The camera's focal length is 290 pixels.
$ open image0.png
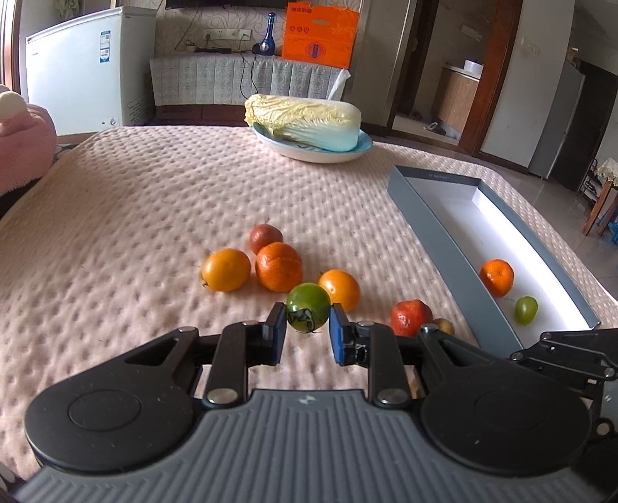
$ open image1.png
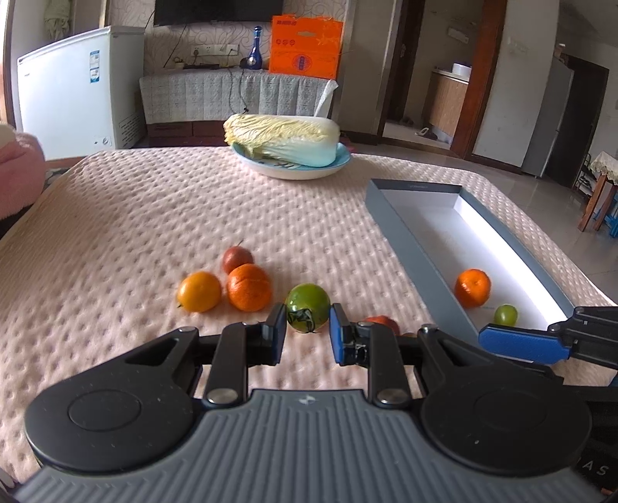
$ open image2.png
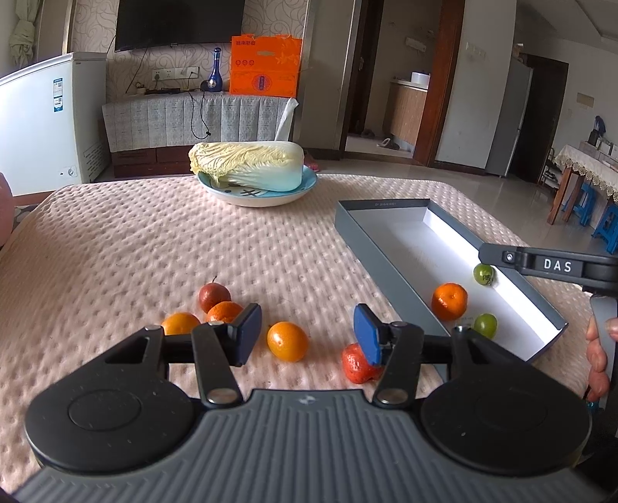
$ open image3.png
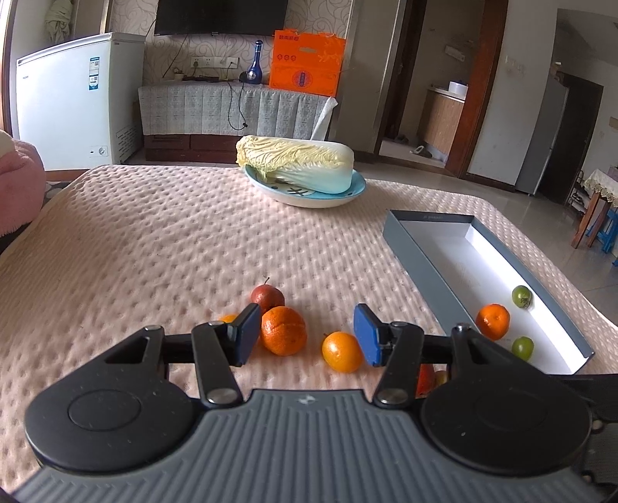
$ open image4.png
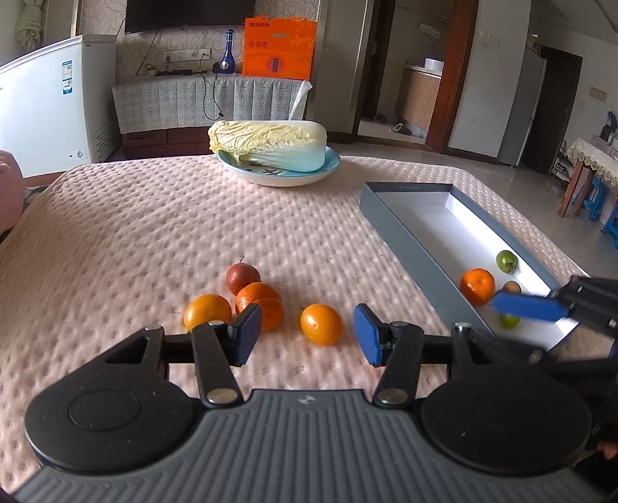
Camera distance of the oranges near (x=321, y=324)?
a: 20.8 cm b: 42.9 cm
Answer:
a
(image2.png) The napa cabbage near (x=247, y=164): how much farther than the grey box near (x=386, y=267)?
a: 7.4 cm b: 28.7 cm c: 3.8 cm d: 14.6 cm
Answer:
d
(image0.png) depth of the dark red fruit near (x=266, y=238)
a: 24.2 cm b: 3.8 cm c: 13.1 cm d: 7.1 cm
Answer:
a
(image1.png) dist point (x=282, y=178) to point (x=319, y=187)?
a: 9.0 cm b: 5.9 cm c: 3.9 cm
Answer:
b
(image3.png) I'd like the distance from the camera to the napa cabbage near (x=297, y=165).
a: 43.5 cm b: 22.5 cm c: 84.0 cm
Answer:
a
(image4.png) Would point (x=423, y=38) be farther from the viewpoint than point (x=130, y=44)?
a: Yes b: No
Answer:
a
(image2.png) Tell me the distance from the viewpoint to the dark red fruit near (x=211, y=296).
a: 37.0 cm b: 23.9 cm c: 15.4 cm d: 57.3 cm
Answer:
b
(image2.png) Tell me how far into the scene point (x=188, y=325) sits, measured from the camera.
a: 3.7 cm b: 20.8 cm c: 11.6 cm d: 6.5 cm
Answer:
b
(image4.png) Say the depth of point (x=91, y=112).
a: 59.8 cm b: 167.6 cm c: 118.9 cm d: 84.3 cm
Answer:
c
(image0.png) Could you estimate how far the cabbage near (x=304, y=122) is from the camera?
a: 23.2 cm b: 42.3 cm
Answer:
b
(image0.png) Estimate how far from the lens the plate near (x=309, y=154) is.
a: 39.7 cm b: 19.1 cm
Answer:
a
